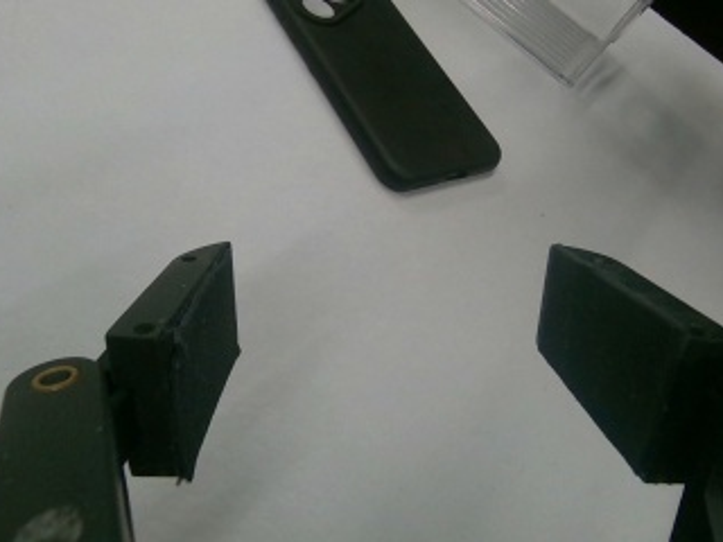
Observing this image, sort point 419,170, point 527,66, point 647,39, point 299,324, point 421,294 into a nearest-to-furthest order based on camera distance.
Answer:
point 299,324 → point 421,294 → point 419,170 → point 527,66 → point 647,39

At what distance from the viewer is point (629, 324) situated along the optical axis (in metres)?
0.08

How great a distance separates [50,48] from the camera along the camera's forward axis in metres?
0.19

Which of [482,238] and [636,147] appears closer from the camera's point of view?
[482,238]

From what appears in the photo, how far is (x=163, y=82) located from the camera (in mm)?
206

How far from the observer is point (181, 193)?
18.3 cm

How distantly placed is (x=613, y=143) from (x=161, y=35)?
27.8 cm

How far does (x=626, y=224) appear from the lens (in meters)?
0.29

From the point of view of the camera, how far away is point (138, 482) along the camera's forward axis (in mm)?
132

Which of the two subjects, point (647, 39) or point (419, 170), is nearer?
point (419, 170)

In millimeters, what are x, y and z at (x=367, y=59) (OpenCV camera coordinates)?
(3, -109, 253)

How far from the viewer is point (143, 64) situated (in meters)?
0.21

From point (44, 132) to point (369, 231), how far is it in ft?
0.42

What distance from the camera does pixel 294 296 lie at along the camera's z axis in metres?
0.18

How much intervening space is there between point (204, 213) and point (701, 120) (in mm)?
399

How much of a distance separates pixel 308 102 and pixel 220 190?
2.87 inches

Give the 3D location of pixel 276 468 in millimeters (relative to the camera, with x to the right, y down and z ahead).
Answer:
(-26, 61, 149)

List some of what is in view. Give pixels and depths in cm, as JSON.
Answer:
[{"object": "case", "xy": [392, 102], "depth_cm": 24.3}]
